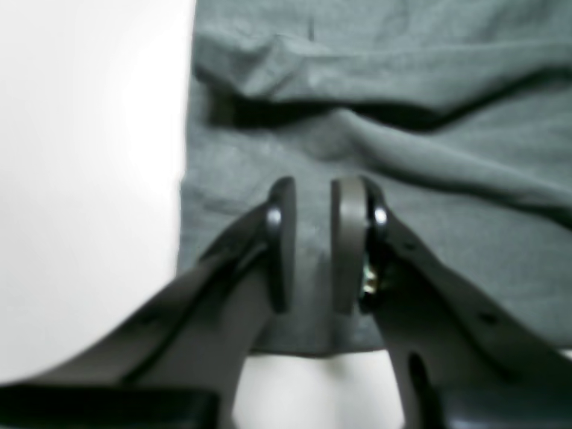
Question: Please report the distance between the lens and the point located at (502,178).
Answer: 0.149 meters

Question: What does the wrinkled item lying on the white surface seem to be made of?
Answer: It seems to be made of soft woven or knitted fabric.

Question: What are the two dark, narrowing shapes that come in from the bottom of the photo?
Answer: Gripper fingers

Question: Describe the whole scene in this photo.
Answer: A piece of grey-green cloth lies on a plain white surface, with a raised fold running across it. Two dark gripper fingers reach in from the bottom of the view, pointing towards the cloth.

